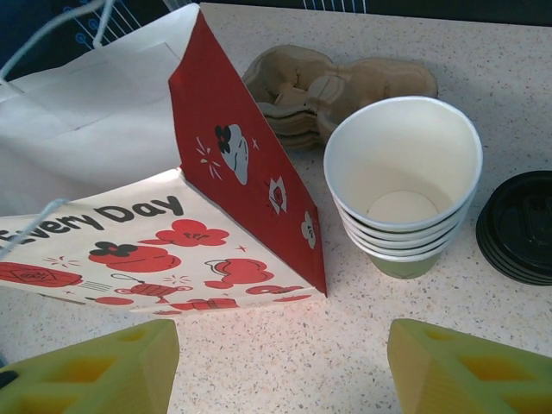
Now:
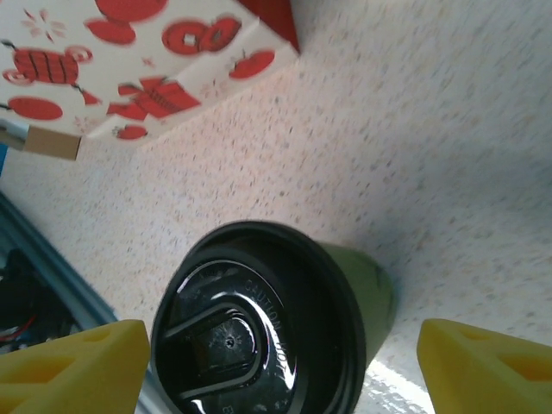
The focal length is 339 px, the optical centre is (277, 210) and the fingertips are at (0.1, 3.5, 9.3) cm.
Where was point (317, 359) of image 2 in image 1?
out of view
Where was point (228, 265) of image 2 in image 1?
out of view
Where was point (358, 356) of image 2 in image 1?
out of view
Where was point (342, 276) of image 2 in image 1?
out of view
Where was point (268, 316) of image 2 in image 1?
out of view
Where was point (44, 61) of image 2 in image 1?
[155, 288]
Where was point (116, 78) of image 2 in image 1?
[194, 296]
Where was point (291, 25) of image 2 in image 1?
[324, 274]
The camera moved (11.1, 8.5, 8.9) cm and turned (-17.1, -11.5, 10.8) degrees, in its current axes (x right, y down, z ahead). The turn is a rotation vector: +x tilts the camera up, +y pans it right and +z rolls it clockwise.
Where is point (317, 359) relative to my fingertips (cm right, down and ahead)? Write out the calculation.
Match in image 1: out of view, so can't triangulate
Depth by eye ≈ 10.3 cm
Right of the camera = (x − centre x) × depth / focal length = (317 − 277) × 10.3 / 339 = 1.2 cm
Down from the camera = (y − centre y) × depth / focal length = (359 − 210) × 10.3 / 339 = 4.5 cm
Offset = (right, down, depth) − fingertips = (1.2, 4.5, 10.3) − (0.1, 3.5, 9.3) = (1.1, 1.0, 1.0) cm
Would the fingertips close on that exact spot? maybe
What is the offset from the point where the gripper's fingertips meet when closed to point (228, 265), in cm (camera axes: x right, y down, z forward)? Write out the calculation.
Match in image 1: out of view, so can't triangulate
Depth by eye ≈ 12.1 cm
Right of the camera = (x − centre x) × depth / focal length = (228 − 277) × 12.1 / 339 = -1.7 cm
Down from the camera = (y − centre y) × depth / focal length = (265 − 210) × 12.1 / 339 = 2.0 cm
Offset = (right, down, depth) − fingertips = (-1.7, 2.0, 12.1) − (0.1, 3.5, 9.3) = (-1.8, -1.5, 2.8) cm
Would the fingertips close on that exact spot? no
